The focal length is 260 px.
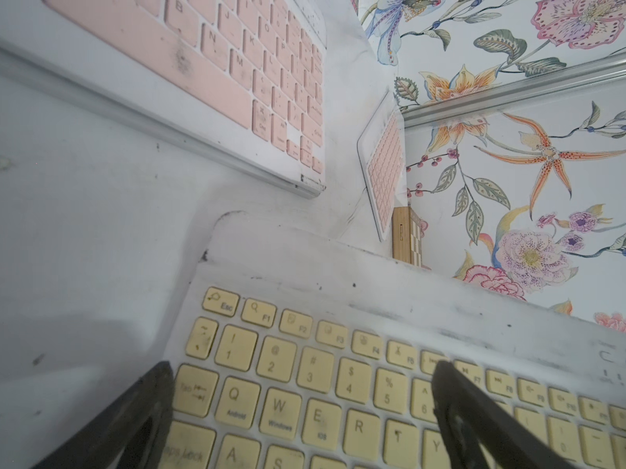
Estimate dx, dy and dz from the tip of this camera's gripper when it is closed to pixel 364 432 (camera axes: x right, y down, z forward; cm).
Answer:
(2.2, 2.0, 0.3)

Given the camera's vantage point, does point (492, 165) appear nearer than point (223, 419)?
No

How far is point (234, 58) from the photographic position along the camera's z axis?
0.128m

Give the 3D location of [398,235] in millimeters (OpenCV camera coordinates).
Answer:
(144, 2, 451)

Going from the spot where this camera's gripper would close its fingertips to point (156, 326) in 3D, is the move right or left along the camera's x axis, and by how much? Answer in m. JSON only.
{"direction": "left", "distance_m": 0.059}

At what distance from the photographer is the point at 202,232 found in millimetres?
123

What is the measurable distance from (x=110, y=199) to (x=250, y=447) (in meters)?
0.094

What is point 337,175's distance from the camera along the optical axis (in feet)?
0.877

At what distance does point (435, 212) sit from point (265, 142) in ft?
1.935

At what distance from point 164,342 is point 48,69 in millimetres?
94

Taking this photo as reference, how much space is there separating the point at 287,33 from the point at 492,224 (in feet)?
1.938

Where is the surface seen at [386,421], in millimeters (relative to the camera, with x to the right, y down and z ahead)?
(28, 67, 102)

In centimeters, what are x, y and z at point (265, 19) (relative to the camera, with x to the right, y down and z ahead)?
(-2.8, -12.0, 15.3)

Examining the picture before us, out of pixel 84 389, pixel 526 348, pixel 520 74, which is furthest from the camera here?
pixel 520 74

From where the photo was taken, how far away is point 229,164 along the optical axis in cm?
13.6

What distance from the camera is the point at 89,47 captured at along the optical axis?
0.252 feet

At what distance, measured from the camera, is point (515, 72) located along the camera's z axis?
535 millimetres

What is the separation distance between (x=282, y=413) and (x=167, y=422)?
0.129ft

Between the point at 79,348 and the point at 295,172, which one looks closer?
the point at 79,348

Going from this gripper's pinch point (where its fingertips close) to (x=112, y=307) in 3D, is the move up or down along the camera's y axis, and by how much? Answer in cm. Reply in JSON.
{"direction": "up", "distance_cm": 2.4}

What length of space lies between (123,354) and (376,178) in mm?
337

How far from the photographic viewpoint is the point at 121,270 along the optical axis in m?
0.093

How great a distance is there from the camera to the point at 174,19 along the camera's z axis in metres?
0.100

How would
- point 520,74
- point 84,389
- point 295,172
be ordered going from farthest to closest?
point 520,74 → point 295,172 → point 84,389

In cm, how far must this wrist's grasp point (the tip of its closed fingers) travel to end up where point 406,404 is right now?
4.4

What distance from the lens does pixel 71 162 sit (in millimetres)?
81

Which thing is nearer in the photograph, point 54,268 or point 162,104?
point 54,268
